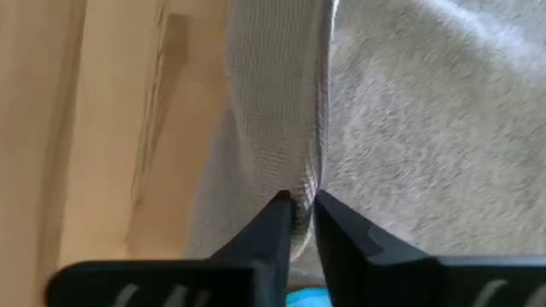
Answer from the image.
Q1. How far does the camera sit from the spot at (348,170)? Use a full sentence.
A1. The camera sees the spot at (348,170) at a depth of 15.9 cm.

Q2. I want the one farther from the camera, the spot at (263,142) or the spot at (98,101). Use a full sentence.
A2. Comparing the spot at (263,142) with the spot at (98,101), the object at greater depth is the spot at (98,101).

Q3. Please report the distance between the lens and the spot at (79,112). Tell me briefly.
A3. The camera depth at the spot at (79,112) is 15.4 cm.

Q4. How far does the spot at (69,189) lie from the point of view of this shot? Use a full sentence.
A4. Seen from the camera, the spot at (69,189) lies at a depth of 15.6 cm.

